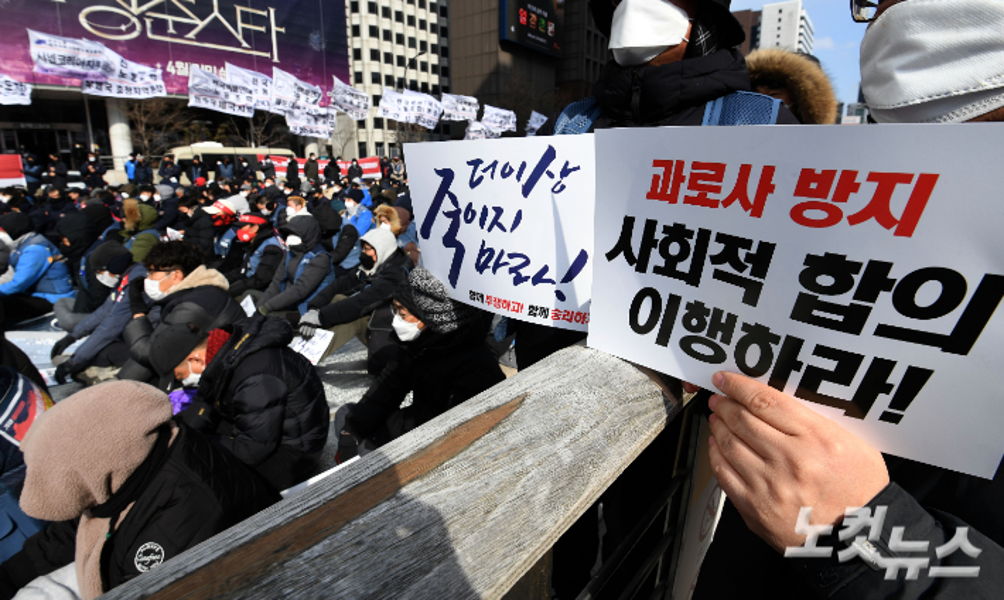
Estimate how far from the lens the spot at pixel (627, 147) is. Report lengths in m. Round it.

0.75 metres

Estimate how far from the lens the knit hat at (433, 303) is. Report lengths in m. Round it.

1.63 metres

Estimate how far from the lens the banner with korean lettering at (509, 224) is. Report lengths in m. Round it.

1.08 metres

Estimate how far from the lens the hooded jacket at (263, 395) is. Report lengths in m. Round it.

1.87 metres

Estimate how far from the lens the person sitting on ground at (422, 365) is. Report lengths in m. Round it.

1.85 metres

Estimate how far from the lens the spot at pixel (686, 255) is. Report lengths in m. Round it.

0.75 metres

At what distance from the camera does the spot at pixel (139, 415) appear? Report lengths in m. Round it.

1.29 metres

